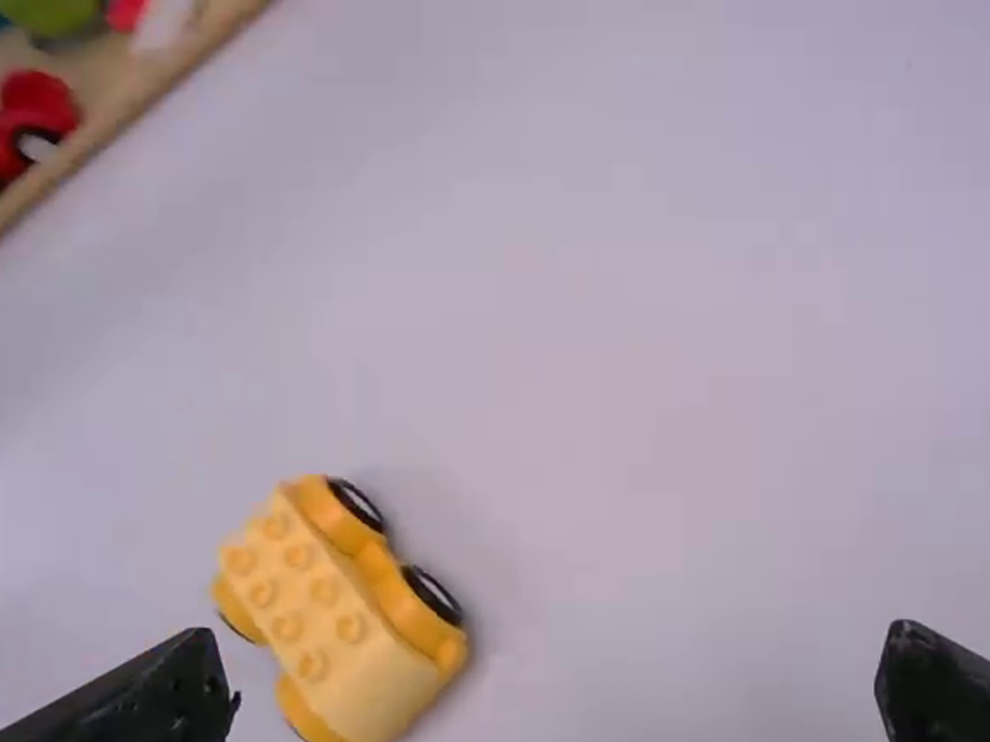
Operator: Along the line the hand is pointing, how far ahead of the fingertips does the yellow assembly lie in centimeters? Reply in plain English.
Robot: About 8.5cm, forward only.
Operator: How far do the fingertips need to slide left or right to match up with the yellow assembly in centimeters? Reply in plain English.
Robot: 5.7cm to the left or so.
